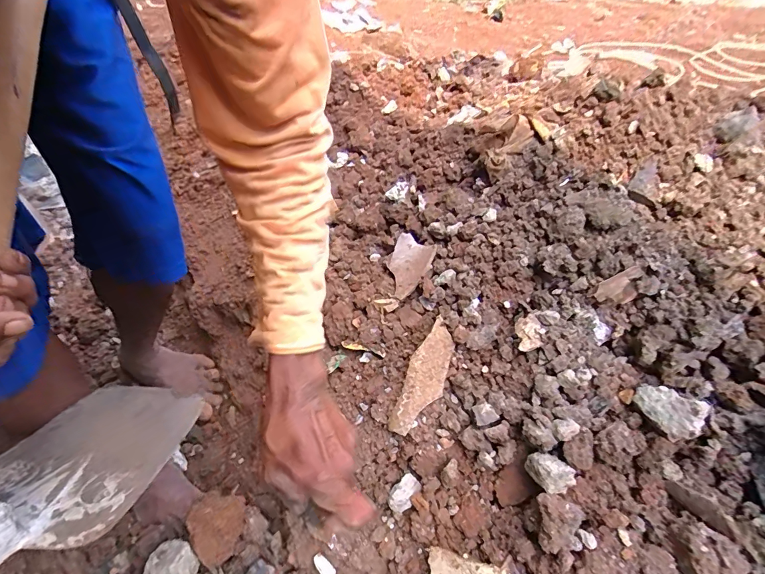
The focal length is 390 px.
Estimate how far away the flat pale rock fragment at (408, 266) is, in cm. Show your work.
Edges: (421, 244), (393, 297)
Physical span ≈ 8.0 cm
Span in pixels = √((421 − 393)² + (297 − 244)²) = 60 px
Distance from the camera = focal length × physical span ÷ span in pixels = 390 × 8.0 ÷ 60 = 52.0 cm
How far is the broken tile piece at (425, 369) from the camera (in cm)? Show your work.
Edges: (442, 317), (400, 435)
Physical span ≈ 14.1 cm
Span in pixels = √((442 − 400)² + (435 − 317)²) = 125 px
Distance from the camera = focal length × physical span ÷ span in pixels = 390 × 14.1 ÷ 125 = 44.0 cm
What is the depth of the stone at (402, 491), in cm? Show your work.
Edges: (417, 480), (390, 509)
Physical span ≈ 4.4 cm
Span in pixels = √((417 − 390)² + (509 − 480)²) = 40 px
Distance from the camera = focal length × physical span ÷ span in pixels = 390 × 4.4 ÷ 40 = 42.9 cm
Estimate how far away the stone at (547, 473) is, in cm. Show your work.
Edges: (528, 455), (573, 486)
Physical span ≈ 5.1 cm
Span in pixels = √((573 − 528)² + (486 − 455)²) = 55 px
Distance from the camera = focal length × physical span ÷ span in pixels = 390 × 5.1 ÷ 55 = 36.2 cm
